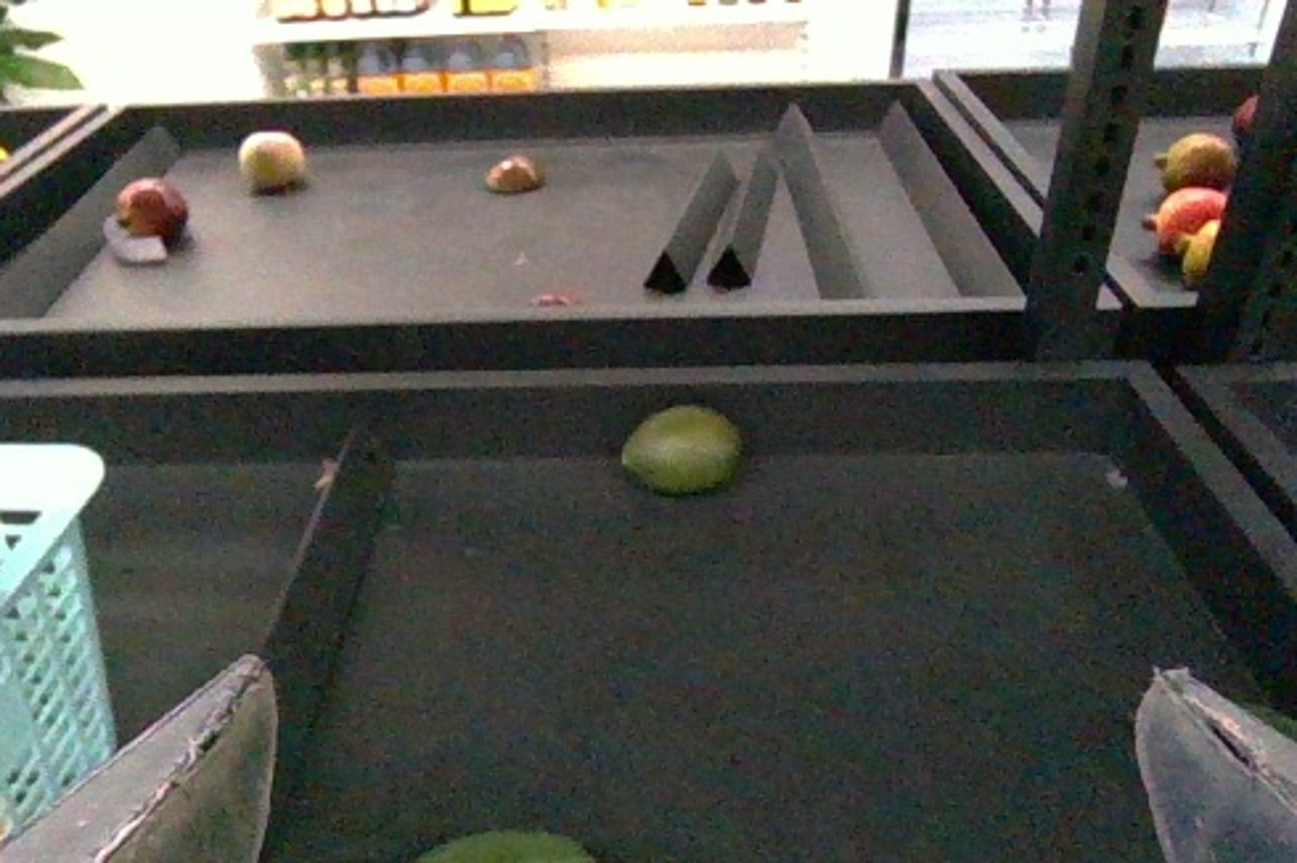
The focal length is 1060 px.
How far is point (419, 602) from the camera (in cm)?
73.6
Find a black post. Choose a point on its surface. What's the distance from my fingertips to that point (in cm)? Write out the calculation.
Where the fingertips would meet: pixel (703, 705), depth ≈ 10.0 cm
Black post: pixel (1123, 64), depth ≈ 74.1 cm
Ahead = object depth − fingertip depth = 74.1 − 10.0 = 64.1 cm
Right of the fingertips ≈ 34.9 cm
Down from the fingertips ≈ -30.8 cm
Distance = √(ahead² + right² + down²) = √(64.1² + 34.9² + (-30.8)²) = 79.2 cm
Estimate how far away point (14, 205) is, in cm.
124.6
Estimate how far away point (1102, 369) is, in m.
0.857
